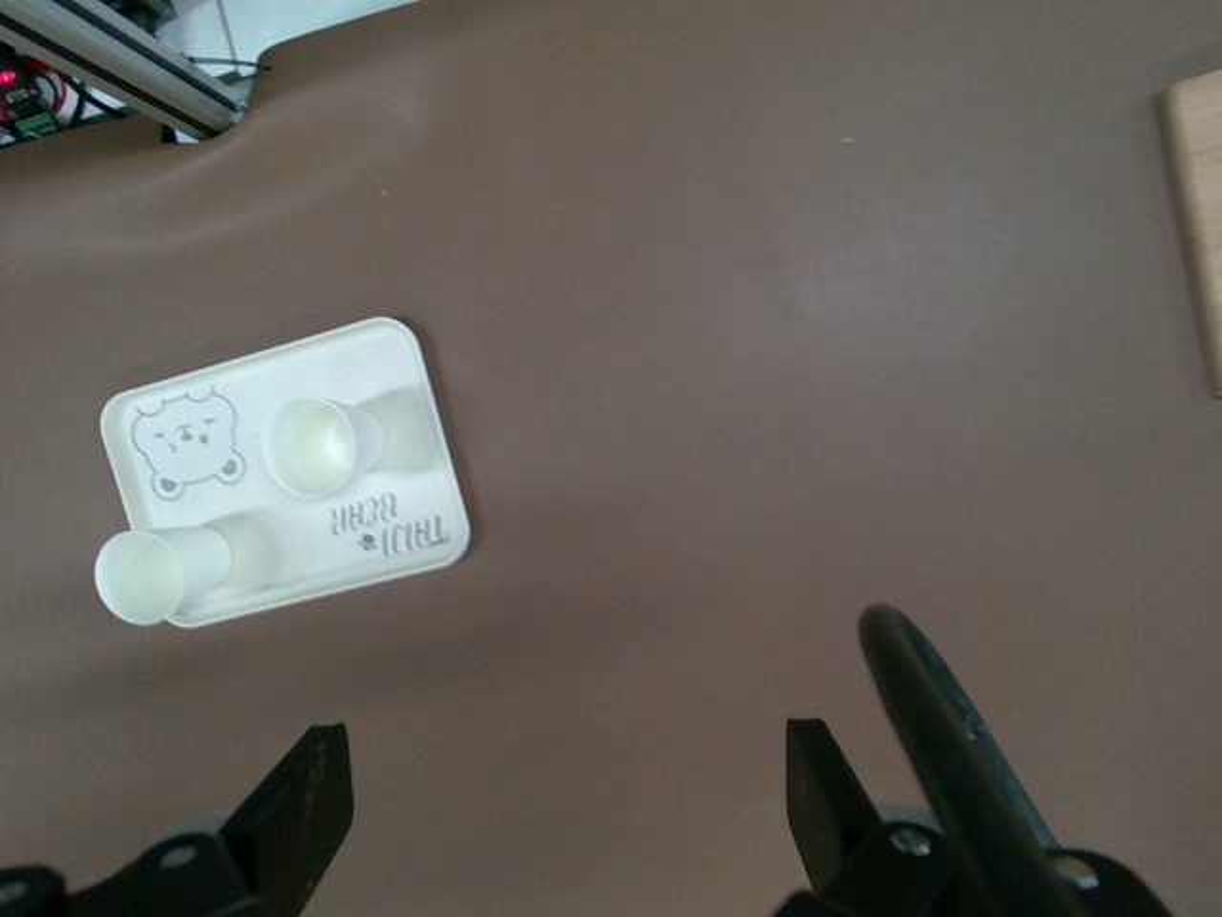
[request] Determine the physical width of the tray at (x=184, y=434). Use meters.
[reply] 0.219 m
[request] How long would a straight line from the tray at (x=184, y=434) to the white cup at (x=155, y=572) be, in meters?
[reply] 0.139 m
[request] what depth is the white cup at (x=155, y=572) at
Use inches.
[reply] 22.7 in
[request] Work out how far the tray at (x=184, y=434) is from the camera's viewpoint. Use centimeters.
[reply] 65.6 cm
